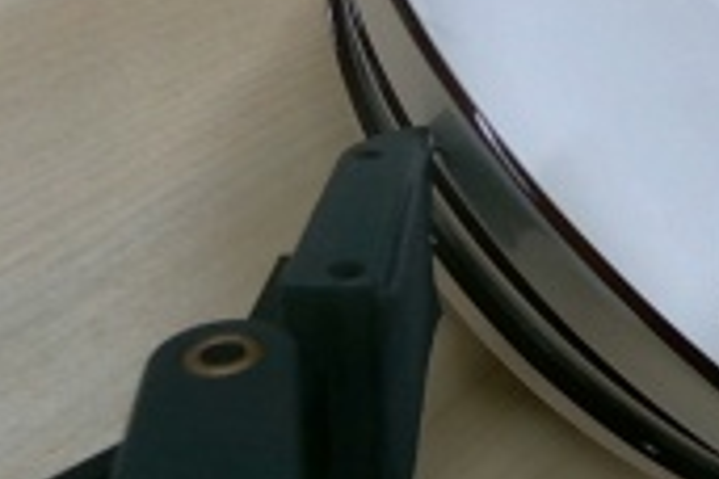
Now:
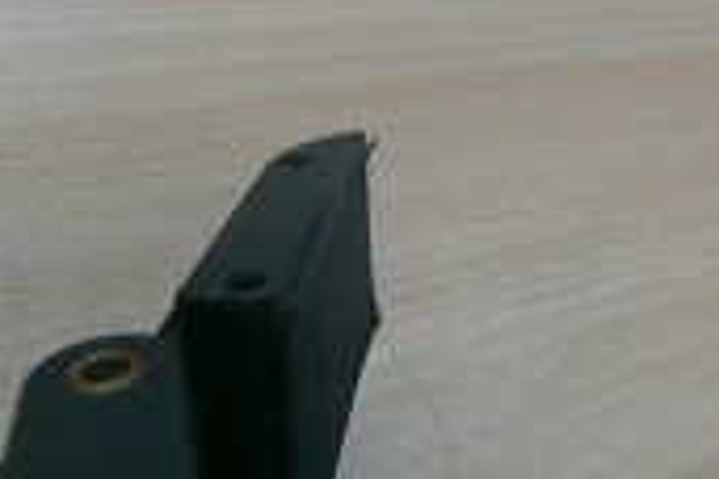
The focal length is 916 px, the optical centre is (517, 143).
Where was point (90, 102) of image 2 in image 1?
out of view
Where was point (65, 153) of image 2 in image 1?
out of view
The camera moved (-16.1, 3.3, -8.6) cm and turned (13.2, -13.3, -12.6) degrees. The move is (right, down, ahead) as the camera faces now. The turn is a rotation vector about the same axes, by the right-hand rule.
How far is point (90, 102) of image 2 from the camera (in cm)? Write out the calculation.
Same point in image 1: out of view, so can't triangulate
Depth ≈ 13.8 cm
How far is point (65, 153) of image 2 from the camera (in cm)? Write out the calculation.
Same point in image 1: out of view, so can't triangulate
Depth ≈ 13.1 cm
